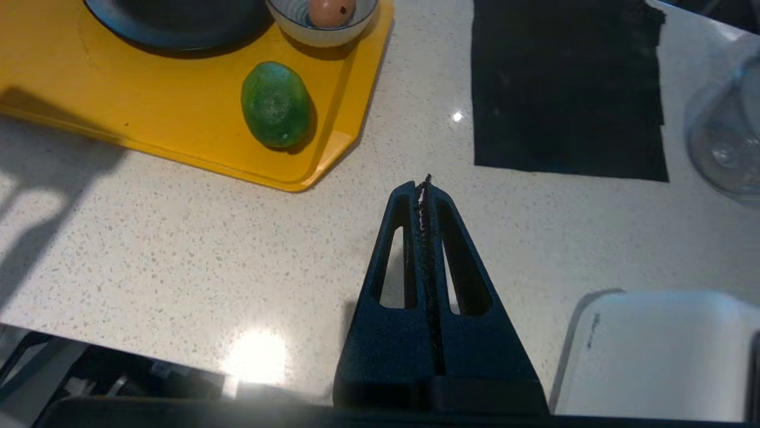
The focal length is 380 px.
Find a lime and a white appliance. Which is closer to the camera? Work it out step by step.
Lime: at (276, 103), depth ≈ 33.4 cm
White appliance: at (659, 356), depth ≈ 26.3 cm
Compare the depths: 26.3 < 33.4
Closer: white appliance
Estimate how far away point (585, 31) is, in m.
0.499
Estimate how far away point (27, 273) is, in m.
0.321
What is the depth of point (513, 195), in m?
0.416
